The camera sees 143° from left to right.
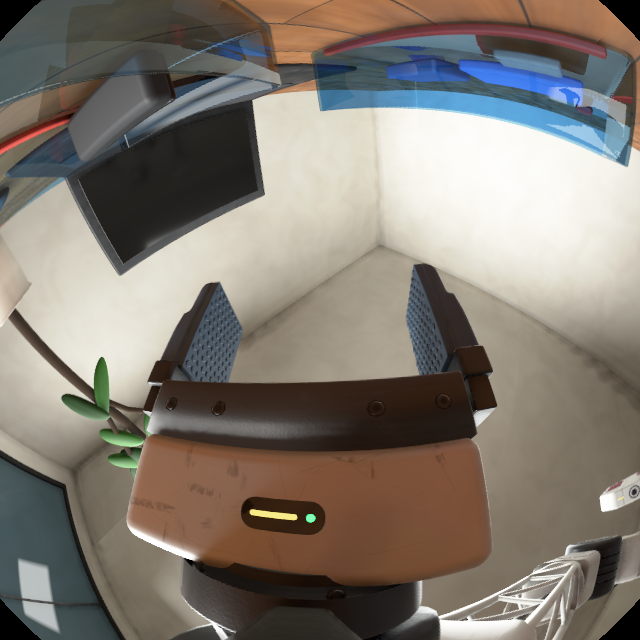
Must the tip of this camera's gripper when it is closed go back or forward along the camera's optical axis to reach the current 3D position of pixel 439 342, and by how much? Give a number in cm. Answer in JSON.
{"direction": "back", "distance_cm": 4.8}

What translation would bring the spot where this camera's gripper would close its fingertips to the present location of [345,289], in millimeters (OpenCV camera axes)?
(277, -319, 2609)

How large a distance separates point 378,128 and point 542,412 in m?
3.146

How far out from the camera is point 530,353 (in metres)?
1.804

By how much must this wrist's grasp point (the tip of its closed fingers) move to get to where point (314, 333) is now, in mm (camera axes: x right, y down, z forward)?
(-49, 135, 2233)

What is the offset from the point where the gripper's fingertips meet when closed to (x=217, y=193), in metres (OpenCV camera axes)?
(-0.289, -0.348, 0.492)

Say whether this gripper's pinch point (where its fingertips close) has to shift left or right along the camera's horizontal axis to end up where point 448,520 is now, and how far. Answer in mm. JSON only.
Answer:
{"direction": "right", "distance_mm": 29}

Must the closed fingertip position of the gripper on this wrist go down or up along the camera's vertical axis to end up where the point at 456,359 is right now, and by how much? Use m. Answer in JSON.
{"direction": "down", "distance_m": 0.023}

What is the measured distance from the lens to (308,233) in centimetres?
237.7

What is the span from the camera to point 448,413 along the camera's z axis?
0.183ft

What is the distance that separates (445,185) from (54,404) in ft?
13.382

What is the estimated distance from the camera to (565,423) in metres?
1.277

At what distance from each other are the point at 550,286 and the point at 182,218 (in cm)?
284.3

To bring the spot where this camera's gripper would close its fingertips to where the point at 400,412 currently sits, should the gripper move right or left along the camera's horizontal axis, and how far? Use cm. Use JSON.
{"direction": "right", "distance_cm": 2.1}

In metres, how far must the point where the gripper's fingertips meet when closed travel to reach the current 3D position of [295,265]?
2.407

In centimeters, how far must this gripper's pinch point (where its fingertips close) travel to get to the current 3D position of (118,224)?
63.6

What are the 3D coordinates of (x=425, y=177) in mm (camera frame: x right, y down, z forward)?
(1088, -1469, 2201)

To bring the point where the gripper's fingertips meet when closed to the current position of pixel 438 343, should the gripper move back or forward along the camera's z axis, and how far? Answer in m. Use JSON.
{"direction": "back", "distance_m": 0.048}

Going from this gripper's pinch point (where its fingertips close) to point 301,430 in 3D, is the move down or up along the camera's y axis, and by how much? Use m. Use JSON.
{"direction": "down", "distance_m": 0.037}

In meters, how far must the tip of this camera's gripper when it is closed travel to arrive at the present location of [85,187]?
0.631
